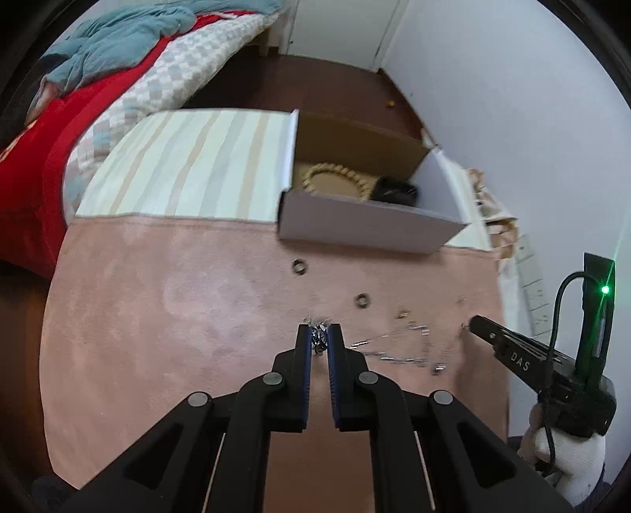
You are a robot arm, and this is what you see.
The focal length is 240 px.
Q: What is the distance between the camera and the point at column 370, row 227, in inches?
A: 8.4in
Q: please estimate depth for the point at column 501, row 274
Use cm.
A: 66.3cm
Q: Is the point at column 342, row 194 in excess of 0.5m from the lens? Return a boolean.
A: false
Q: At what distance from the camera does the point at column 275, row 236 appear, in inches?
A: 9.0in
